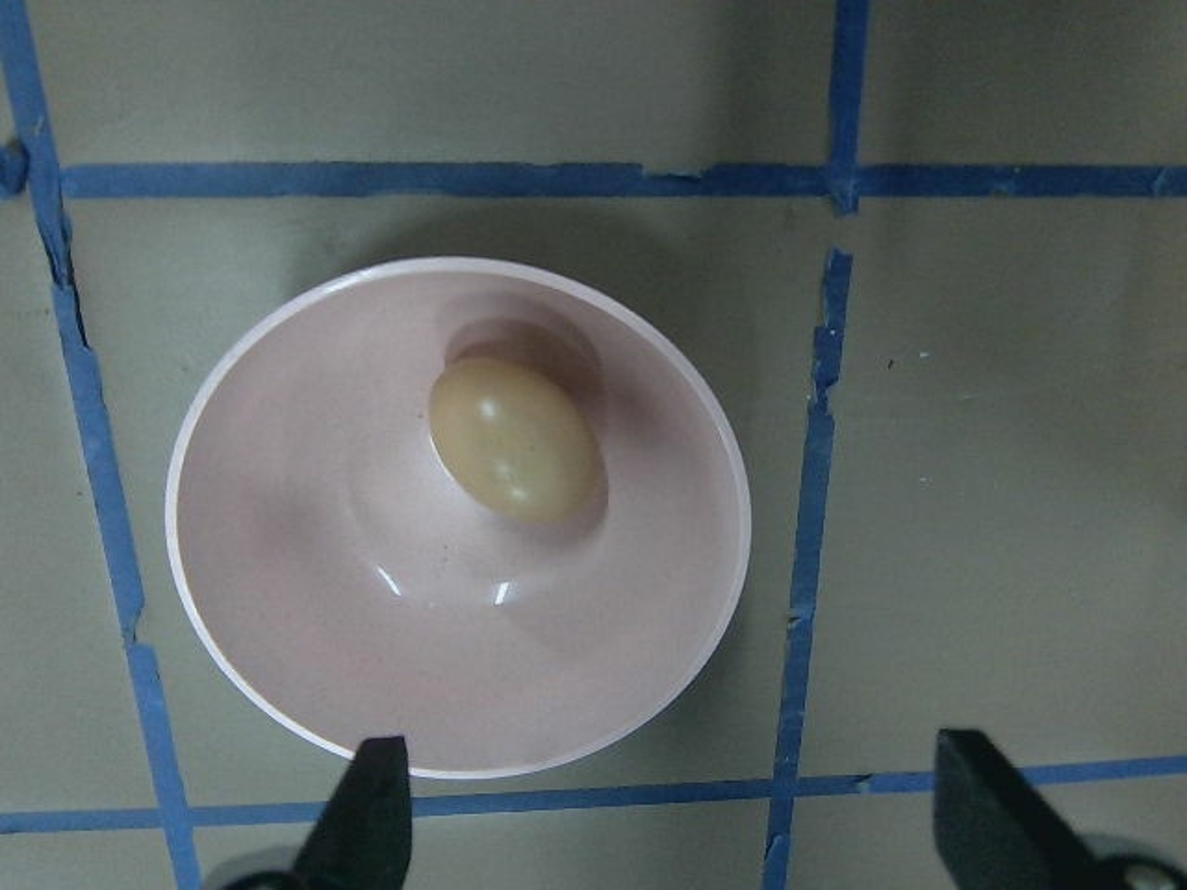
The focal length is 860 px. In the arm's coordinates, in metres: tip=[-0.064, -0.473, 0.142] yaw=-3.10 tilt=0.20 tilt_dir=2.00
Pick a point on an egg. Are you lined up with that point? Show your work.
Egg: pixel (512, 440)
Spot straight below the gripper: (607, 509)
Error right in the image ~ -0.029 m
Error up in the image ~ 0.032 m
Image right, in the arm's axes = (cos(yaw), sin(yaw)) = (cos(-3.10), sin(-3.10)) = (-0.999, -0.042)
Image up, in the arm's axes = (-sin(yaw), cos(yaw)) = (0.042, -0.999)
Move = error right * image right + error up * image up = -0.029 * (-0.999, -0.042) + 0.032 * (0.042, -0.999) = (0.030, -0.031) m
New position = tip + move = (-0.064, -0.473) + (0.030, -0.031) = (-0.034, -0.504) m
Length of the move = sqrt(0.030**2 + (-0.031)**2) = 0.043 m
Lined up (within 0.02 m)? 0.043 >= 0.02, so no
